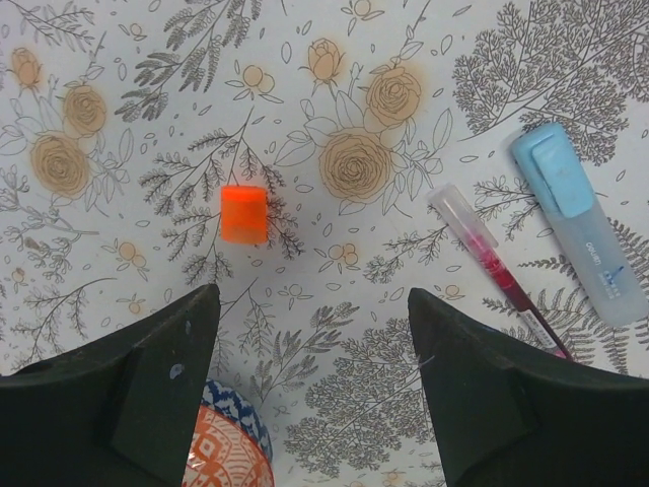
Question: Which is horizontally closer to the image's right edge, the blue cap at (x=544, y=152) or the orange-red cap at (x=241, y=202)?
1: the orange-red cap
2: the blue cap
Answer: 2: the blue cap

Question: Ignoring the half of the frame that the blue cap at (x=544, y=152) is in, which half remains to look at, left or right?
1: right
2: left
Answer: 2: left

